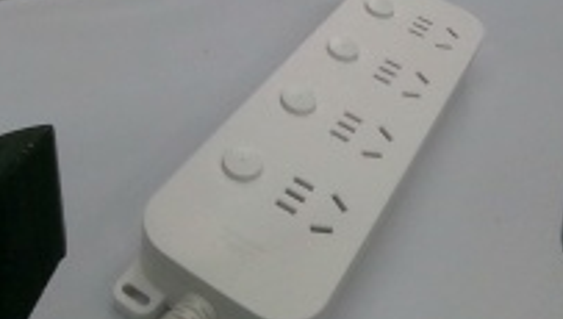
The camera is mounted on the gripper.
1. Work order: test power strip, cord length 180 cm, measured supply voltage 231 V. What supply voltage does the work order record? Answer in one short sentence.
The work order records a supply voltage of 231 V.
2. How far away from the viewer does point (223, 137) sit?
225 millimetres, roughly.
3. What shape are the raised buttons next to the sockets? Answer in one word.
Round
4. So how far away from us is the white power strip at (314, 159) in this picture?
225 millimetres from the camera.
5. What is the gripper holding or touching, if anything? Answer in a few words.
Nothing that can be seen
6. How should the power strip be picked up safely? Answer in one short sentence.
Grip it by the sides of its body rather than pulling on the cord.
